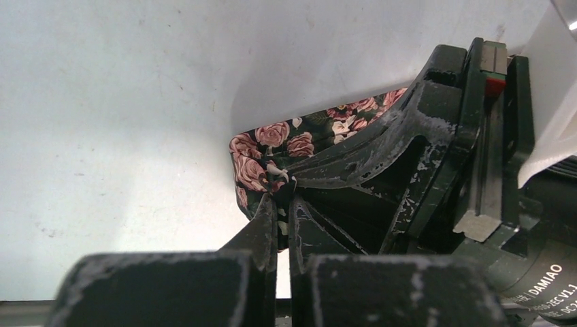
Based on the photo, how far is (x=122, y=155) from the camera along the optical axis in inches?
6.16

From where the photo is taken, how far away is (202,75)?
0.157 meters

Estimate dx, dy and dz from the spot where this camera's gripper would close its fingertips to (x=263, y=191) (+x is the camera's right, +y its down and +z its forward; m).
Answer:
(-0.011, -0.004, 0.001)

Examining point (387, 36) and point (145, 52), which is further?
point (387, 36)

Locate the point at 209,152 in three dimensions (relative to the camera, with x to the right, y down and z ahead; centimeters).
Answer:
(-4.9, -0.7, 17.5)

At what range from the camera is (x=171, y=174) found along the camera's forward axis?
17.1 centimetres

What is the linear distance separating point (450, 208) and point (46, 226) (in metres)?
0.192

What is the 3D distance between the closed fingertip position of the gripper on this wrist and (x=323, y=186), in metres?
0.029

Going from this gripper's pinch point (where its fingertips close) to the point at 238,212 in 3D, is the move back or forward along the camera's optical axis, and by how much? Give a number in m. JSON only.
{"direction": "forward", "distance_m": 0.050}

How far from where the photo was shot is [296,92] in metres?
0.182

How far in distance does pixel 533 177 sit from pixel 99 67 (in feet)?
0.591

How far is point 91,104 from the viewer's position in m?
0.142

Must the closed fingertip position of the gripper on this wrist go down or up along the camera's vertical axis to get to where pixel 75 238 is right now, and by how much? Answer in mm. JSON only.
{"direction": "down", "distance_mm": 24}

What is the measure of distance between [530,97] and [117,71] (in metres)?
0.164

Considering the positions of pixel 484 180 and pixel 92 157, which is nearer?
pixel 484 180

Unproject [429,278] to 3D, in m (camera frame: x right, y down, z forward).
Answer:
(0.016, 0.013, 0.033)

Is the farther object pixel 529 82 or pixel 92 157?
pixel 92 157

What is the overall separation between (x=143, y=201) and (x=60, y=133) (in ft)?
0.176

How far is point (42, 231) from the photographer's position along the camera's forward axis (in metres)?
0.155

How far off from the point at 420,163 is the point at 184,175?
13.7cm

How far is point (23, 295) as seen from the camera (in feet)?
0.538

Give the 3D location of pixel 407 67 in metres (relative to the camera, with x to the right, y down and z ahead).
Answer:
(0.084, -0.069, 0.208)

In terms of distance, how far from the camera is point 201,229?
0.634 ft

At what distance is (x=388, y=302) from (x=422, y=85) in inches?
2.82

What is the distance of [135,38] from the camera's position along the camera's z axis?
138 mm

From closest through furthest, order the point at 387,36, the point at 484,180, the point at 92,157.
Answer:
the point at 484,180
the point at 92,157
the point at 387,36

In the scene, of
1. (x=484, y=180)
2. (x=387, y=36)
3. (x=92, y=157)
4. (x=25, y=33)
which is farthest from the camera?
(x=387, y=36)
